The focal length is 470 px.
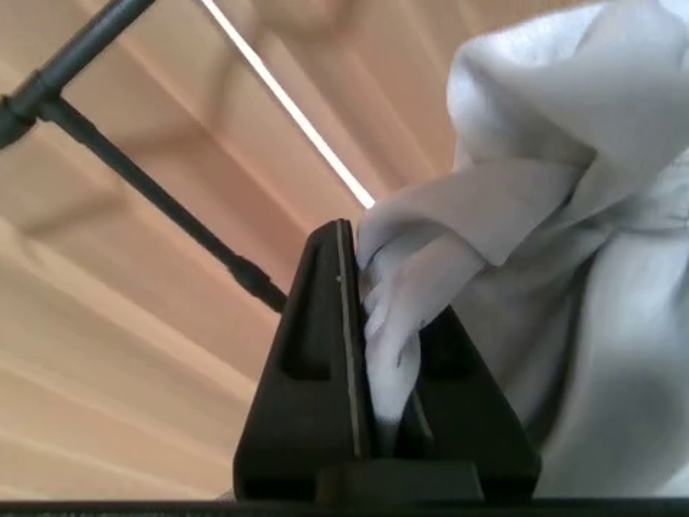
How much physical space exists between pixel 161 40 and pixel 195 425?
0.79 m

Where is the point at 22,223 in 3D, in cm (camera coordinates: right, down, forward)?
(-43.6, -4.8, 60.7)

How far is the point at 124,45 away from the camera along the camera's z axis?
1.847 ft

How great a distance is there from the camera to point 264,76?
575 mm

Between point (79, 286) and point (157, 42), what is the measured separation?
0.40 metres

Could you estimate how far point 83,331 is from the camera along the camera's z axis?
804 millimetres

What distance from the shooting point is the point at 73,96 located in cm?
55.0

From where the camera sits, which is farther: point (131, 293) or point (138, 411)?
point (138, 411)

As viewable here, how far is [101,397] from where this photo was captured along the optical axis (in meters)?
0.88

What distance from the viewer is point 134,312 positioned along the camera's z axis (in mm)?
752

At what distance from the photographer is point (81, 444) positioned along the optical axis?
973mm

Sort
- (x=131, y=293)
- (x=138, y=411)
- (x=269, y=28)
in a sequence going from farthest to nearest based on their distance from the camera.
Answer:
1. (x=138, y=411)
2. (x=131, y=293)
3. (x=269, y=28)

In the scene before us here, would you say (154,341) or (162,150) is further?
(154,341)

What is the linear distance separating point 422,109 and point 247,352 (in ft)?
1.76

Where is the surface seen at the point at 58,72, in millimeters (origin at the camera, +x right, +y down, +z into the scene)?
(-242, -157, 380)

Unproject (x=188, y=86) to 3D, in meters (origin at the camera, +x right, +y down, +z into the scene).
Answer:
(-0.205, -0.224, 0.602)

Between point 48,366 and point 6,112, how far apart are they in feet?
1.88

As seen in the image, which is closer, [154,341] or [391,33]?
[391,33]

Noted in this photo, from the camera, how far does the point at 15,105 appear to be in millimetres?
389

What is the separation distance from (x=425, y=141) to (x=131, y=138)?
1.376 ft

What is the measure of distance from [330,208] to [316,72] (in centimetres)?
23.0

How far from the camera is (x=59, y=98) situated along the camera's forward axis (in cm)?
39.6

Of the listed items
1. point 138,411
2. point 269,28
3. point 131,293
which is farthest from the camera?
point 138,411
